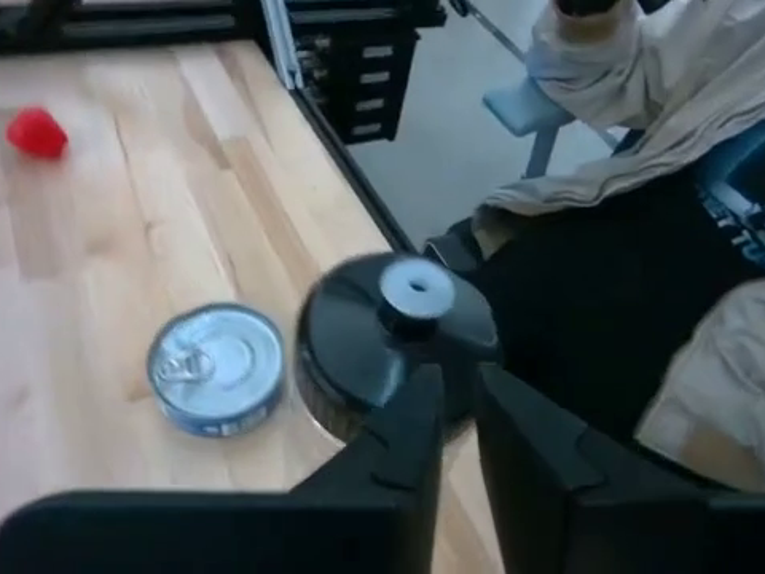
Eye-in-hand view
[request] how wide is the can at x=215, y=356, more than 0.04m? Yes or no?
[reply] yes
[request] Camera-to-can at x=215, y=356 range in m? Use a full sentence.
[reply] The scene depth at the can at x=215, y=356 is 0.333m.
